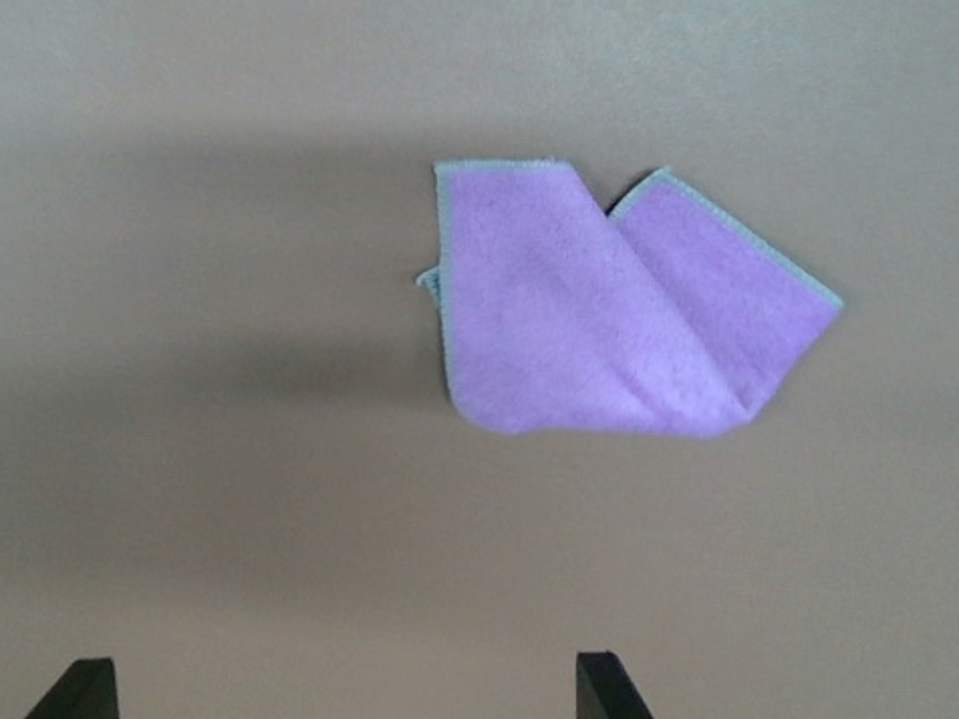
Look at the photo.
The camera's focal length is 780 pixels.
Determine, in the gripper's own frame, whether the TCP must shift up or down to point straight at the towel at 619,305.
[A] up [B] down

A

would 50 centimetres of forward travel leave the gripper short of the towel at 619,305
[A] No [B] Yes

A

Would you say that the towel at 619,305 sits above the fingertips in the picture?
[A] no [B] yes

B

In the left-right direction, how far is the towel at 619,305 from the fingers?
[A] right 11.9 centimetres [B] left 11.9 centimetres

A

